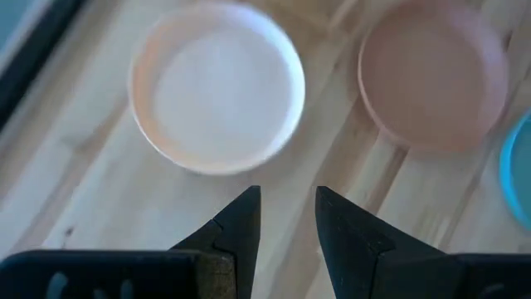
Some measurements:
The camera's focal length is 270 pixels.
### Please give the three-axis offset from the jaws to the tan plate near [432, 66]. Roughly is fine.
Right 20 centimeters, then up 4 centimeters, then forward 25 centimeters

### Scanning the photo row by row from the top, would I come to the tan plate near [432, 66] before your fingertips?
Yes

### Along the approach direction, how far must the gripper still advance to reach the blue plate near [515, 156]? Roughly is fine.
22 centimeters

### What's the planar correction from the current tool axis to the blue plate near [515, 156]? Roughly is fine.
Right 31 centimeters, then down 7 centimeters

